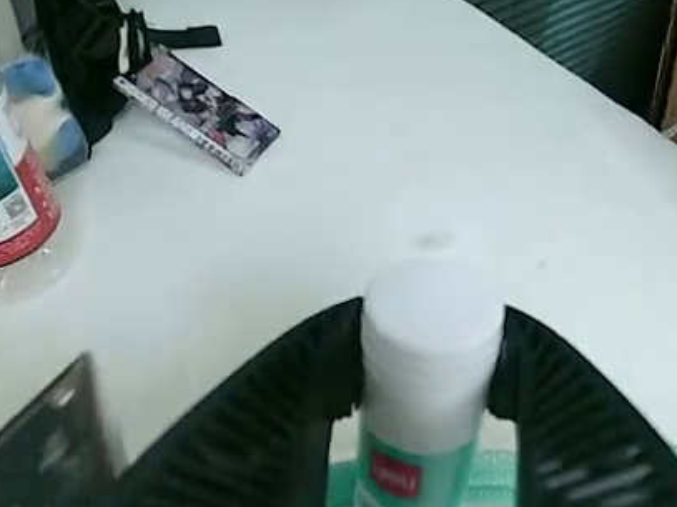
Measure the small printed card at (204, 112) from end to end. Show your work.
Actual span ≈ 9.6 cm
Opposite edges: (142, 69), (262, 153)
Apparent span = √((262 - 142)² + (153 - 69)²) = 146 px
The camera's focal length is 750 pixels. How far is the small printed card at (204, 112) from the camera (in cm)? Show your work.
Distance from the camera = focal length × actual span / apparent span = 750 × 9.6 / 146 = 49.3 cm
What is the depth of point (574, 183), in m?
0.526
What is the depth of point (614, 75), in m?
1.331
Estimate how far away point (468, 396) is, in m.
0.126
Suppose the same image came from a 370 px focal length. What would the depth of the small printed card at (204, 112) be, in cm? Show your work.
Distance from the camera = focal length × actual span / apparent span = 370 × 9.6 / 146 = 24.3 cm
